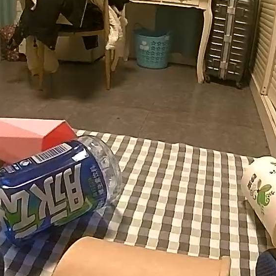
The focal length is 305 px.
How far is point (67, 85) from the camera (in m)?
2.040
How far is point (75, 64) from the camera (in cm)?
243.2
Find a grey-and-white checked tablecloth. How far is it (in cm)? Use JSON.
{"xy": [171, 184], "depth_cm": 33.7}
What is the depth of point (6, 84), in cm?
206.2
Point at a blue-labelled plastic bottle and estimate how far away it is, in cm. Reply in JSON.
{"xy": [53, 192], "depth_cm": 23.2}
